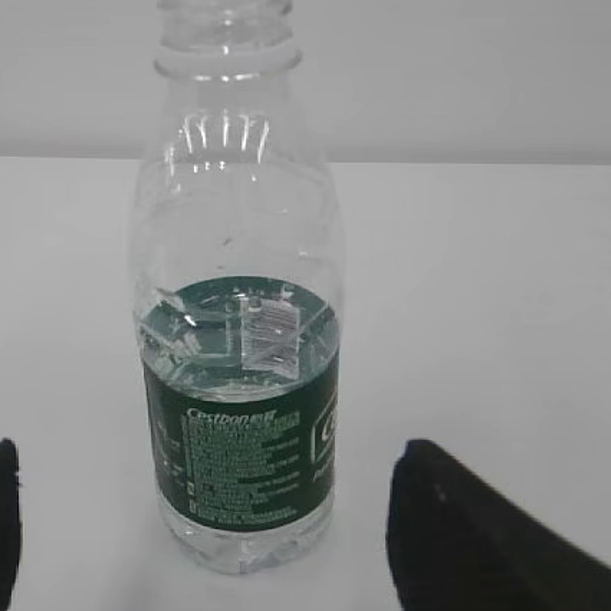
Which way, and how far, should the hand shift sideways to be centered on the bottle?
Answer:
Right 10 mm
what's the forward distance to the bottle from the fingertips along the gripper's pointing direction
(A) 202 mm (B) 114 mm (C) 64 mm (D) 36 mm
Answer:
C
